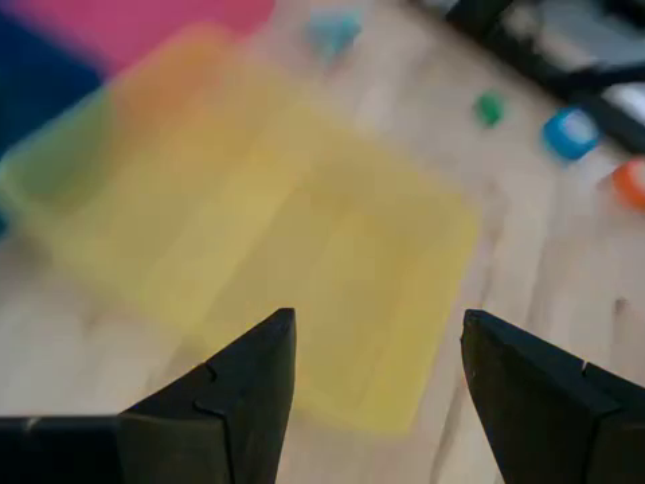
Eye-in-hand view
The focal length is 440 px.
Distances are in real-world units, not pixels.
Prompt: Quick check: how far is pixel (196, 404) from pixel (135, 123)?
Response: 28.8 cm.

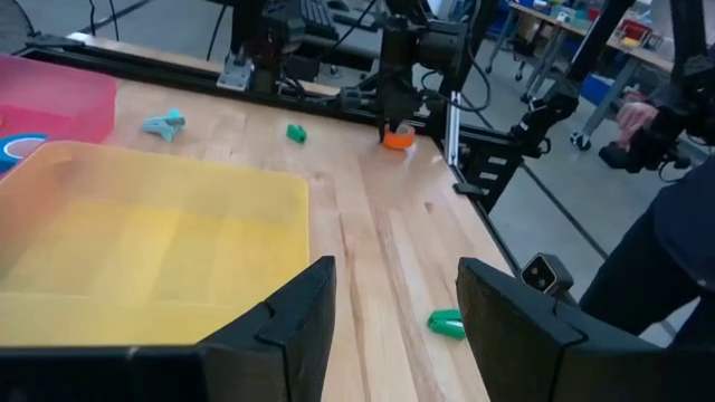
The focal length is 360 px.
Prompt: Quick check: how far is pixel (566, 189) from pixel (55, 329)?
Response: 303.3 cm.

